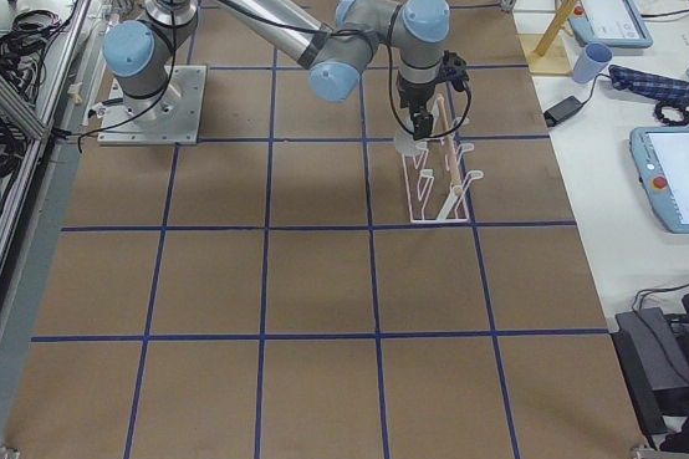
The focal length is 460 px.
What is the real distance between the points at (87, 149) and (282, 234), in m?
0.558
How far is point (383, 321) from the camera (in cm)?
95.6
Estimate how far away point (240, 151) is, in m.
1.164
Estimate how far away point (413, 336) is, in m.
0.941
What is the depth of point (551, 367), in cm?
91.0
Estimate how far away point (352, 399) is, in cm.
88.6
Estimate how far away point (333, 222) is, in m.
1.066
